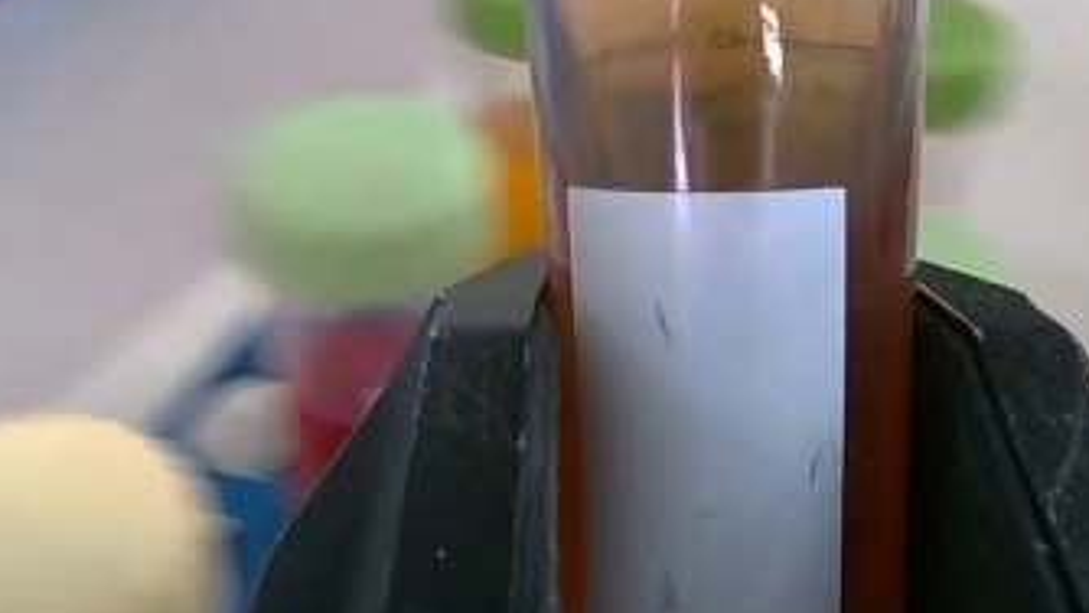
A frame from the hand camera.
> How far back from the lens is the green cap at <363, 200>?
From where the picture was taken, the green cap at <363, 200> is about 163 mm away.
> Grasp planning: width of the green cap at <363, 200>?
The real-world width of the green cap at <363, 200> is close to 36 mm.
